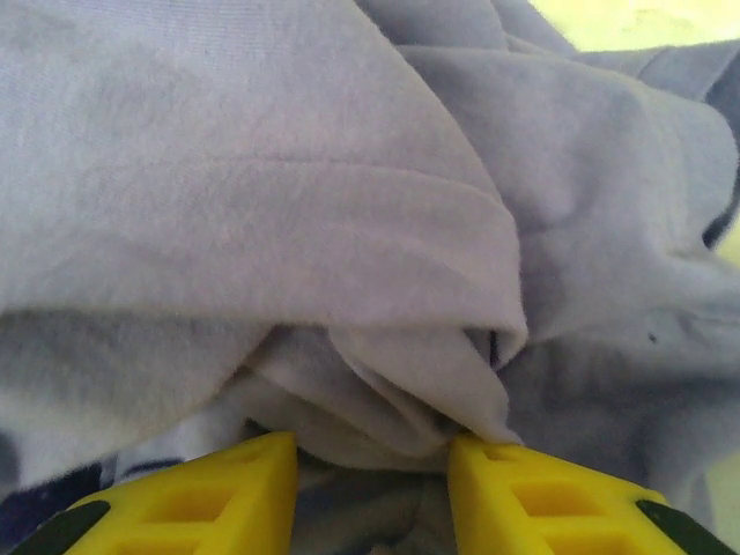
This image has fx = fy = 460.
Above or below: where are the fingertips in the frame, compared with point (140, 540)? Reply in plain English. The fingertips appear above point (140, 540) in the frame.
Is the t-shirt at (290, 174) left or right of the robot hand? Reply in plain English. The t-shirt at (290, 174) lies to the gripper's left.
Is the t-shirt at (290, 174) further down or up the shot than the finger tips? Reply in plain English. In the shot, the t-shirt at (290, 174) appears further up.
